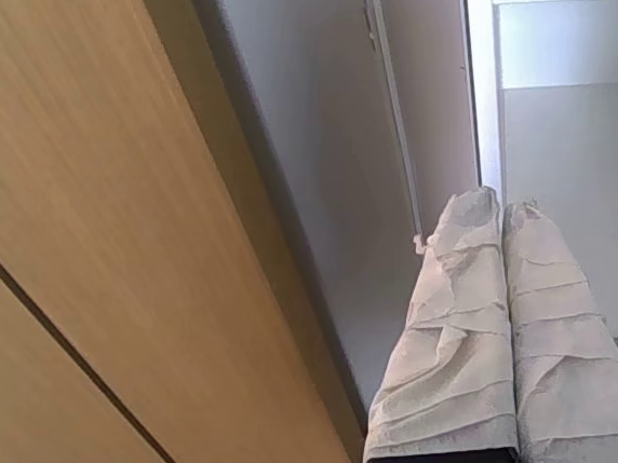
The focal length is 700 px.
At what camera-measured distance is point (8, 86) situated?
333 mm

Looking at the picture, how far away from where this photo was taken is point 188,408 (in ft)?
1.79

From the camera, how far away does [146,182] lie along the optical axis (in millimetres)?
363

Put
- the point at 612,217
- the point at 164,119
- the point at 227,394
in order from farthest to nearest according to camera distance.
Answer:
the point at 612,217, the point at 227,394, the point at 164,119

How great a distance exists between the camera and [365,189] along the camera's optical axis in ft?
1.69

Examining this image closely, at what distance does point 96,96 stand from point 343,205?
0.23 metres

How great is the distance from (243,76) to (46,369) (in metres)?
0.25

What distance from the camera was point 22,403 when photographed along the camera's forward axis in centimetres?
56.2

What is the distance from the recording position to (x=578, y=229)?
89.4cm

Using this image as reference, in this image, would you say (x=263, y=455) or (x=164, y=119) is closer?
(x=164, y=119)

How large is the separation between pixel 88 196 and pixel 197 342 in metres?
0.14

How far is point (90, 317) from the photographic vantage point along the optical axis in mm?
462

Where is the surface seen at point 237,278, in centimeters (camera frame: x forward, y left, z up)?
(41.4, 3.9, -2.7)

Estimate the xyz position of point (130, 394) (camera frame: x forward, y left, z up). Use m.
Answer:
(0.538, 0.127, -0.118)

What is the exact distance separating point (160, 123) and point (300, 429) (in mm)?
307

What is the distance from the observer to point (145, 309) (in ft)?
1.48

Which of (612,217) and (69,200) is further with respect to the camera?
(612,217)

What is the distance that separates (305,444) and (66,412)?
18.2 centimetres

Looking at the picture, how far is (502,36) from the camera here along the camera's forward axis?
3.413 feet

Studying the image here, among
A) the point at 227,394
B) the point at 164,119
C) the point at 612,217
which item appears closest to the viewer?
the point at 164,119

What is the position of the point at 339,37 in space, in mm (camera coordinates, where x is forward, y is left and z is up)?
(424, -19, 116)

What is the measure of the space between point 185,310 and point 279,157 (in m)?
0.12

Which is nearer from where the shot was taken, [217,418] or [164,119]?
[164,119]
